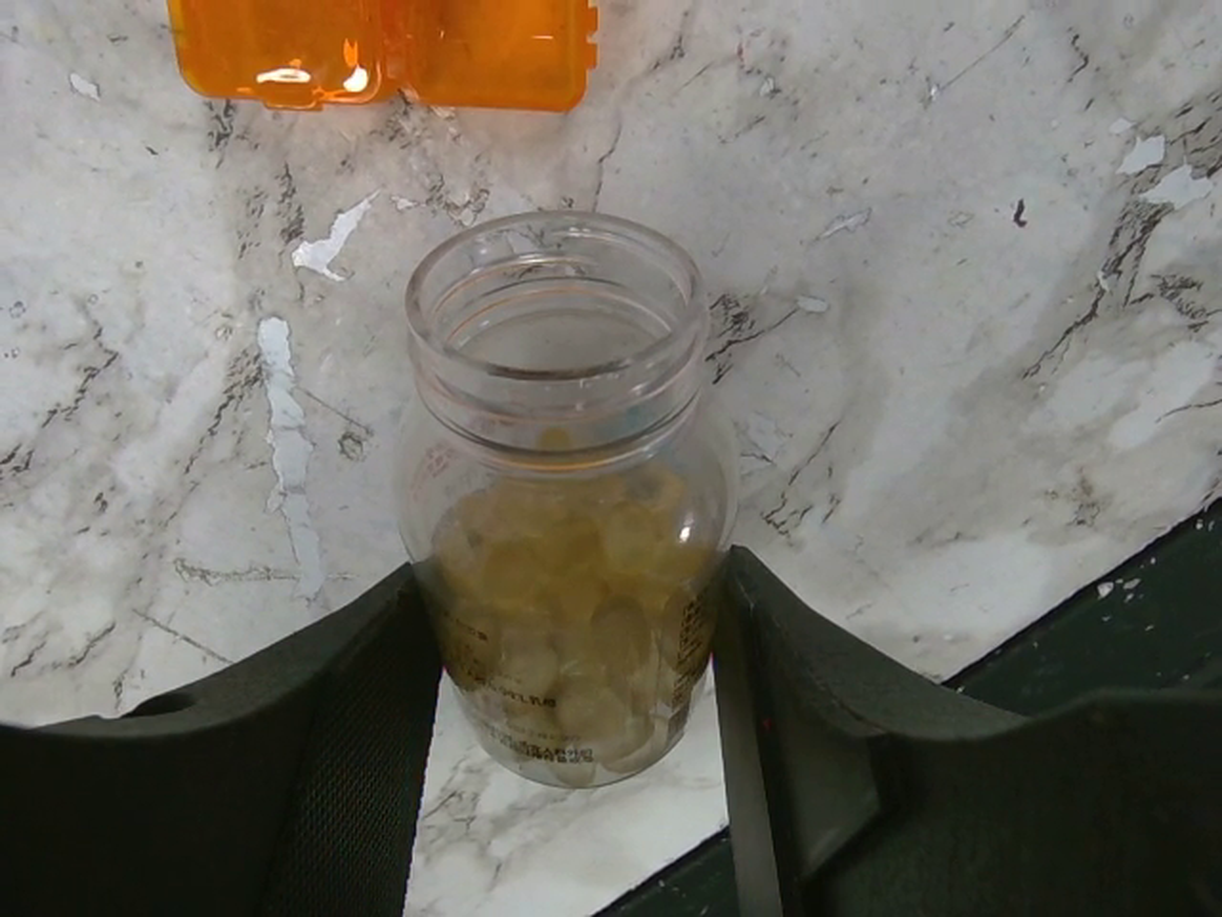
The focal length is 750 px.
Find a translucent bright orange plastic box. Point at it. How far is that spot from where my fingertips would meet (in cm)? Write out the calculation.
Where the fingertips would meet: pixel (581, 561), depth ~ 14.9 cm
Translucent bright orange plastic box: pixel (277, 52), depth ~ 10.3 cm
Forward = object depth - fingertip depth = 10.3 - 14.9 = -4.6 cm
Right of the fingertips ~ -4.0 cm
Down from the fingertips ~ -7.6 cm
Straight-line distance = sqrt(forward**2 + right**2 + down**2) = sqrt((-4.6)**2 + (-4.0)**2 + (-7.6)**2) = 9.7 cm
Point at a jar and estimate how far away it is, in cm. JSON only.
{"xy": [569, 453], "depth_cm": 9.7}
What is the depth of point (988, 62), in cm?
13.1
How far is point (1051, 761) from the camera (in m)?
0.041
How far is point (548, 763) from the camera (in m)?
0.126
